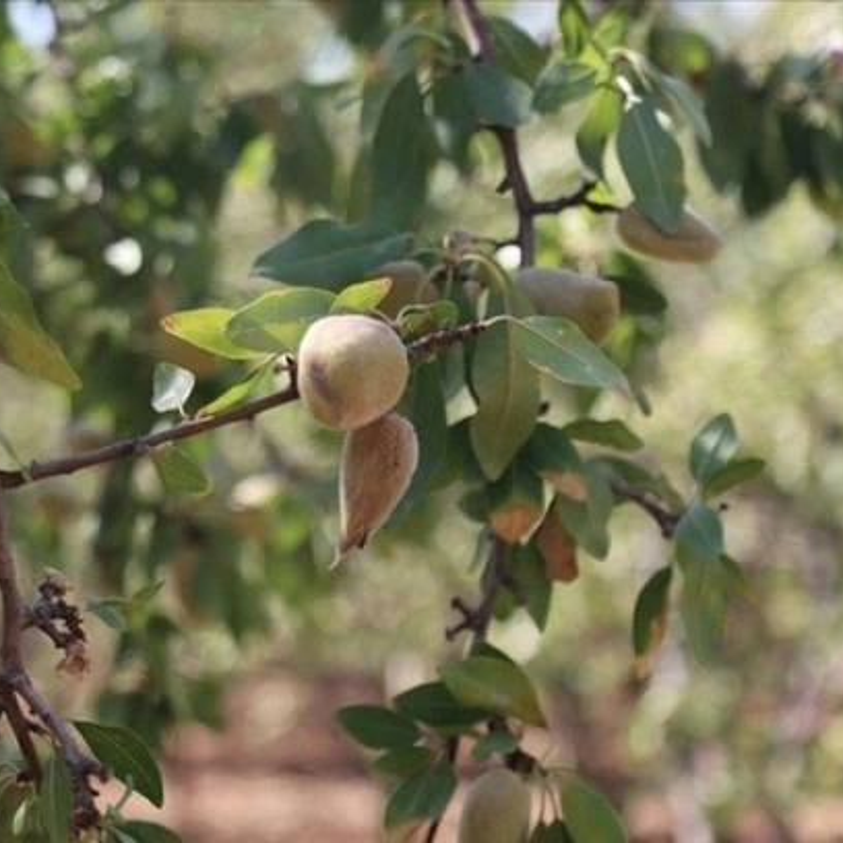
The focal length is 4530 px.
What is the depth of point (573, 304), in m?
1.34
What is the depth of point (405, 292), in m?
1.31
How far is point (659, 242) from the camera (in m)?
1.38
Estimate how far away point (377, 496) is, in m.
1.22
